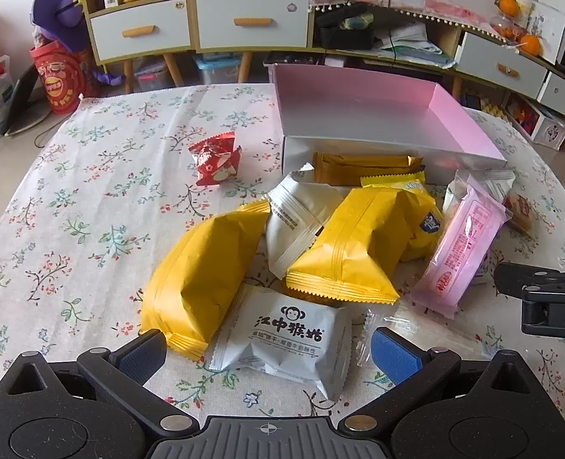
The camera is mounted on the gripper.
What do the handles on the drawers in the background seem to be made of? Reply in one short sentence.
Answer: They seem to be made of wood.
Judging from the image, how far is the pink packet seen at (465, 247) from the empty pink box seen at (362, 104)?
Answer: 28.9 centimetres
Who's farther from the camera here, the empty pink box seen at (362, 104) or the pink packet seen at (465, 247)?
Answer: the empty pink box
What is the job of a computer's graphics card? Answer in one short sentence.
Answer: It processes and produces the images shown on the display.
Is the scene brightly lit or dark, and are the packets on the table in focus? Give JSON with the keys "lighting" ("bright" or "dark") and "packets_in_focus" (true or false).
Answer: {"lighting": "bright", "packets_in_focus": true}
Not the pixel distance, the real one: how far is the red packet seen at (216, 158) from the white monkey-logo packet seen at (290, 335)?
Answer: 17.1 centimetres
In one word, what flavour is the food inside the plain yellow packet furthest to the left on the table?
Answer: Unknown
